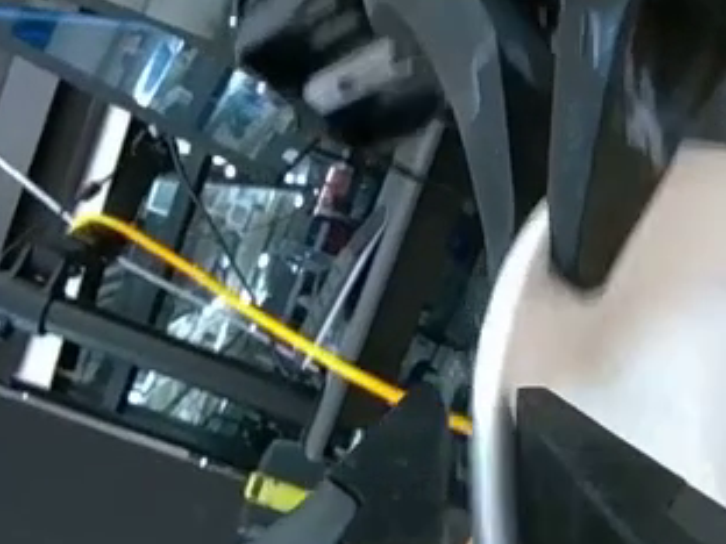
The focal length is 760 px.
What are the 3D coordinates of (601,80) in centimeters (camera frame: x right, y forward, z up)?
(4.3, 13.5, 3.4)

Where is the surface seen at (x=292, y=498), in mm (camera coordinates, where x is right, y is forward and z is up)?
(-220, 2339, -709)

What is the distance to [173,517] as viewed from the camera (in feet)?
11.675

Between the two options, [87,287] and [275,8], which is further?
[87,287]

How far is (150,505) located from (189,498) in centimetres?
19.1

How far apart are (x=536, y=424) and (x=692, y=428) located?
0.066 meters

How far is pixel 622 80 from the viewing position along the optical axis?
13.8 centimetres

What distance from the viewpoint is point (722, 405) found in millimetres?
142

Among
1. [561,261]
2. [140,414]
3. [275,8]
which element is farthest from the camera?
[140,414]

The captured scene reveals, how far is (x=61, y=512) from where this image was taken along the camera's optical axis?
3.575 metres

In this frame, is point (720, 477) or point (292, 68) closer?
point (720, 477)

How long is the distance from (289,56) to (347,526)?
0.169 meters

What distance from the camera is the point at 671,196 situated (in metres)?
0.157

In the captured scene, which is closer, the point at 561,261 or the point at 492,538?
the point at 492,538

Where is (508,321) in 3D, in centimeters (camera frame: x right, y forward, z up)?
(2.3, 11.7, -0.8)

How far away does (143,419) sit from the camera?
3.596 meters

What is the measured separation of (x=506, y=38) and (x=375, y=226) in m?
0.645

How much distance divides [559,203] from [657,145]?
0.093ft

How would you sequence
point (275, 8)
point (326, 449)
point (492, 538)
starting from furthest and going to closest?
point (326, 449) → point (275, 8) → point (492, 538)

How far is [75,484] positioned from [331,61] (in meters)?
3.785

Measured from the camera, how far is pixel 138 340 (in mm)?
856

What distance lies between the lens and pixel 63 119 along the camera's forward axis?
3.517m

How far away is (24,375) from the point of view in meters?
3.658
